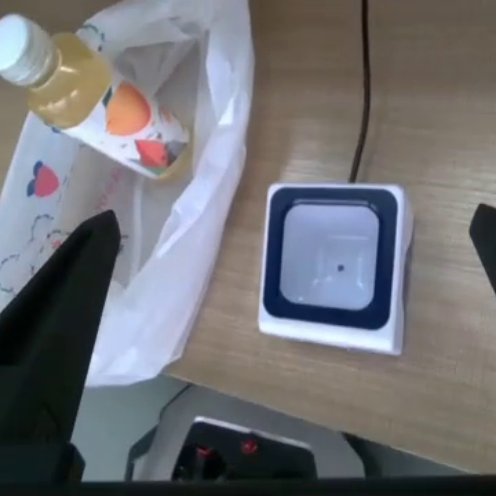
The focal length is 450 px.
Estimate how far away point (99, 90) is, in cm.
31.5
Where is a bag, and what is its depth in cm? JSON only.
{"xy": [178, 43], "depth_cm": 42.4}
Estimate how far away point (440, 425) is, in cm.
31.1
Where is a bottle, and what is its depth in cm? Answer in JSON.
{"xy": [91, 104], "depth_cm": 31.6}
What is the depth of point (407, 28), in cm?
37.4
